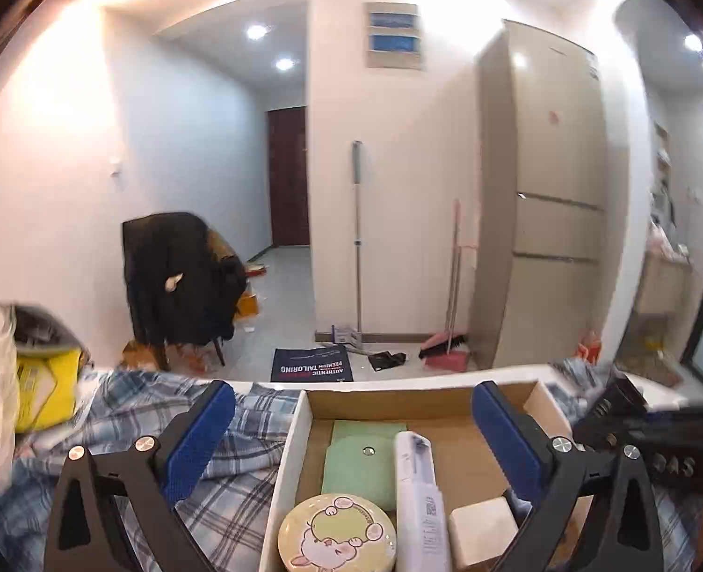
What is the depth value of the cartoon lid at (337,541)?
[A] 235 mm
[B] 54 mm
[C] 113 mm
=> C
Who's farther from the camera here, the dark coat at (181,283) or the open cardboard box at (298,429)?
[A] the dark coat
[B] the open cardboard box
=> A
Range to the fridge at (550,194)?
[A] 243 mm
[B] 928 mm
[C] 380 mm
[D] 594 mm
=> B
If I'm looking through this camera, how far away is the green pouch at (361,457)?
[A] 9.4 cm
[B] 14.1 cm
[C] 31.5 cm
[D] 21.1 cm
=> D
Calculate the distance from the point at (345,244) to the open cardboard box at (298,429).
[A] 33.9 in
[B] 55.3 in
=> B
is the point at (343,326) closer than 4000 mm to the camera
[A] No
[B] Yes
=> B
